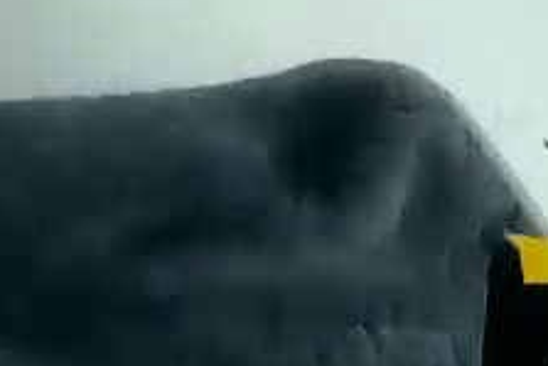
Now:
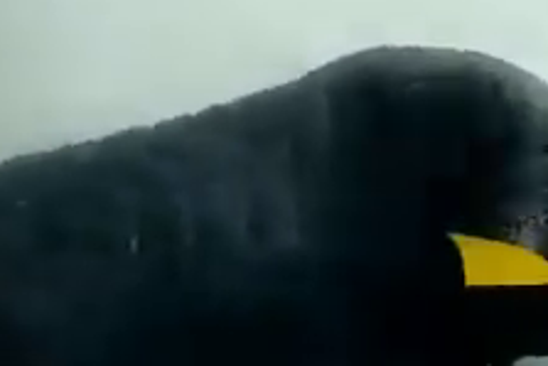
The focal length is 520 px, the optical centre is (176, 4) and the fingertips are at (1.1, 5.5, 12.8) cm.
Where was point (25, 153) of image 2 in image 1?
[79, 97]
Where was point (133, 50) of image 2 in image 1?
[158, 41]
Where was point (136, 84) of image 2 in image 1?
[155, 65]
